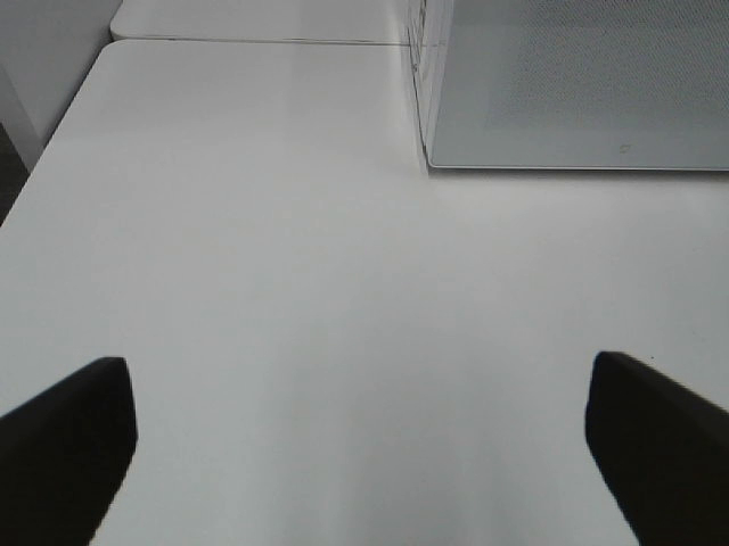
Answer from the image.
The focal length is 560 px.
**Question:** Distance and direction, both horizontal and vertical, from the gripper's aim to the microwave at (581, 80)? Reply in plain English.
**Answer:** Adjust 18.4 centimeters to the right and 3.7 centimeters up.

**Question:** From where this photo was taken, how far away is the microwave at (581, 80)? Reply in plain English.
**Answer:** Its depth is about 46.2 centimeters.

